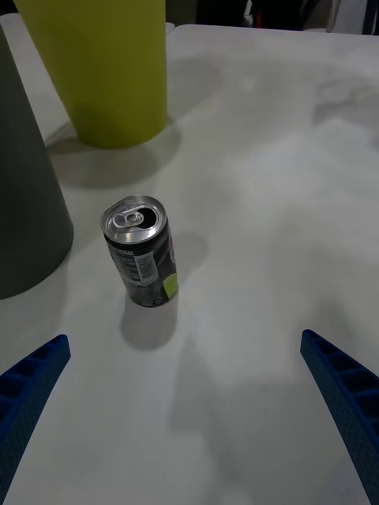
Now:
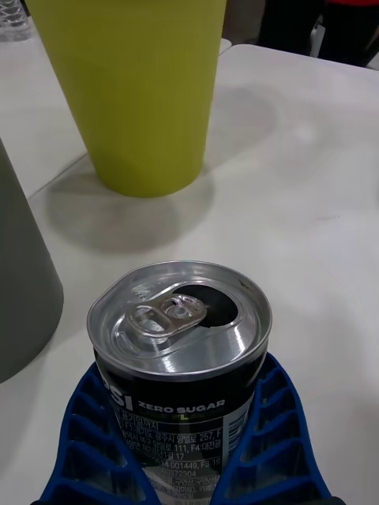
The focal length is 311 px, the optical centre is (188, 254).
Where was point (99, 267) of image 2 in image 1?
[96, 200]
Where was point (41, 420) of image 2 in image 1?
[74, 302]
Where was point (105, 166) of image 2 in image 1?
[86, 123]
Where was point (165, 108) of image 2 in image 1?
[130, 61]
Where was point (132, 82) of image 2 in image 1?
[102, 39]
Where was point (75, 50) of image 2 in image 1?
[53, 16]
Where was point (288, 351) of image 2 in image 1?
[255, 229]
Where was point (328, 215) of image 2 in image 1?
[274, 138]
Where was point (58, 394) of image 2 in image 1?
[83, 284]
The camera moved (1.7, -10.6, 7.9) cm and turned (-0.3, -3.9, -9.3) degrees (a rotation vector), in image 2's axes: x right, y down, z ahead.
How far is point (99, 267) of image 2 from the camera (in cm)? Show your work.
Match in image 1: (96, 200)
Lens distortion: small
Corrected for the turn = (96, 200) rotated by (0.3, 3.9, 9.3) degrees = (128, 187)
Disparity in y = 187 - 267 = -80 px
Pixels from centre = 187 - 254 = -67 px
Depth = (focal length * move down - pixels from centre * move ahead) / disparity = (311 * (-10.6) - (-67) * 7.9) / (-80) = (-3296.6 - (-529.3)) / (-80) = -2767.3 / (-80) = 34.6 cm
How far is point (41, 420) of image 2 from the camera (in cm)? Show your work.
Match in image 1: (74, 302)
Lens distortion: small
Corrected for the turn = (74, 302) rotated by (0.3, 3.9, 9.3) degrees = (92, 282)
Disparity in y = 282 - 420 = -138 px
Pixels from centre = 282 - 254 = 28 px
Depth = (focal length * move down - pixels from centre * move ahead) / disparity = (311 * (-10.6) - 28 * 7.9) / (-138) = (-3296.6 - 221.2) / (-138) = -3517.8 / (-138) = 25.5 cm
